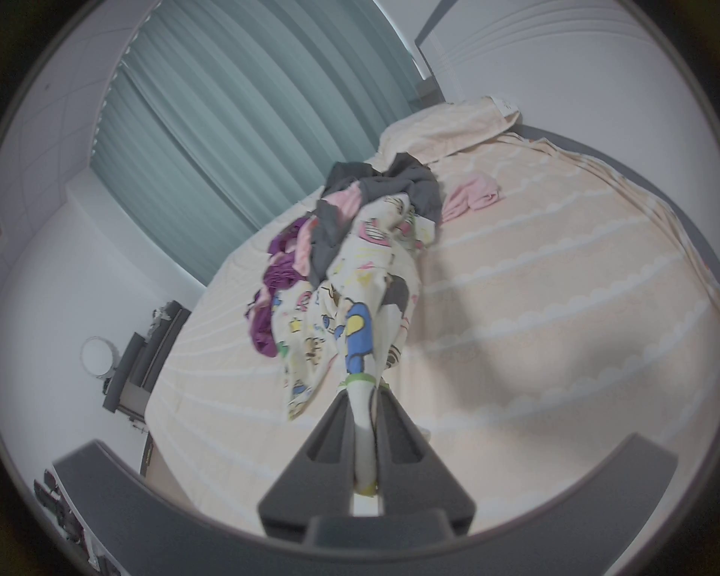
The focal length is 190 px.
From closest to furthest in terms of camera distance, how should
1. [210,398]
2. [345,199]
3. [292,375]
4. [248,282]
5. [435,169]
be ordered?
[292,375] < [345,199] < [210,398] < [435,169] < [248,282]

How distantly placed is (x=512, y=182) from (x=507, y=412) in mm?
363

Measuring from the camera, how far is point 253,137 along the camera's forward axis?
1.071 metres

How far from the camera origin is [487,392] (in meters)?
0.136

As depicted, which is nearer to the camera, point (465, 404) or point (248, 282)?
point (465, 404)

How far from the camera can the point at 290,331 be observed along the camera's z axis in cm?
28.8

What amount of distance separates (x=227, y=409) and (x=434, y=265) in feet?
1.477

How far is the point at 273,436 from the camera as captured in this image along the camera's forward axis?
0.213 m

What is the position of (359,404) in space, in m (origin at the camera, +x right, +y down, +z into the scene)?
(0.000, 0.049, 0.075)

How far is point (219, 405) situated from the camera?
0.313 metres

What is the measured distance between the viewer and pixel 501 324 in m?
0.164

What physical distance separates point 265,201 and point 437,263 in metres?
1.660

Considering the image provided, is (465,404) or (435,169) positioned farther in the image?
(435,169)

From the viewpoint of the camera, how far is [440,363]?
17.5 centimetres

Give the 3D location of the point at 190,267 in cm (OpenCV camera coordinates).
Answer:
(-227.5, -27.9, 209.9)

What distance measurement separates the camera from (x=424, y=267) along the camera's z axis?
0.268 metres

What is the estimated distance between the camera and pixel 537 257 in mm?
178

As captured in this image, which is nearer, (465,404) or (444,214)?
(465,404)

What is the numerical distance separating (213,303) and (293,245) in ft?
2.566

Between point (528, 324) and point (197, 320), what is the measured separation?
50.15 inches

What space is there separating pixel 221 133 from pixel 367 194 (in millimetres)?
1635

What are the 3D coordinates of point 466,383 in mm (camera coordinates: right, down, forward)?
(97, 85, 151)

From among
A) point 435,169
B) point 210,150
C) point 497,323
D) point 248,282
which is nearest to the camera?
point 497,323
